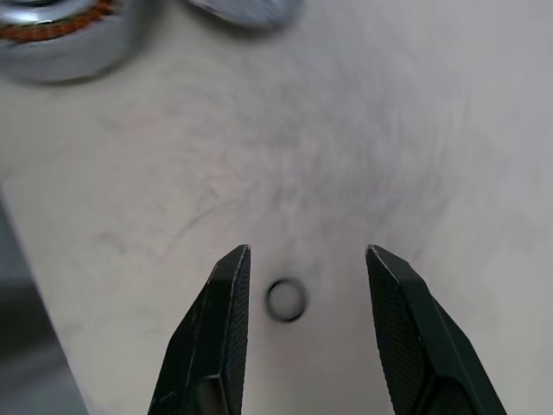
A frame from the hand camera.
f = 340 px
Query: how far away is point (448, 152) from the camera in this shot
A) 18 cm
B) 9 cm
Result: A
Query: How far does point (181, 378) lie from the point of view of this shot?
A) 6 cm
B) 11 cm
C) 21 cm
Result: A
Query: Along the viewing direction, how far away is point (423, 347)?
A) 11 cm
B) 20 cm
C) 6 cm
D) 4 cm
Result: C
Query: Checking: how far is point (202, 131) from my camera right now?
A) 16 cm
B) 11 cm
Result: A
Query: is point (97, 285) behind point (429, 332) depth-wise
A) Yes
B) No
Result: A
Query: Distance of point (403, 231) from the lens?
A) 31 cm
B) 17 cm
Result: B
